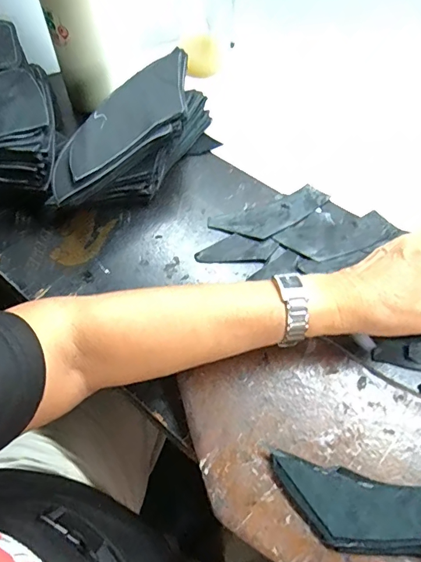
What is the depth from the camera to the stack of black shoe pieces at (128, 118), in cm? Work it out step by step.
Edges: (187, 54), (48, 204)
Real size parallel to the image plane ≈ 22.0 cm
Size in pixels = √((187 - 48)² + (204 - 54)²) = 205 px
Focal length ≈ 420 px
Distance from the camera = focal length × real size / size in pixels = 420 × 22.0 / 205 = 45.1 cm
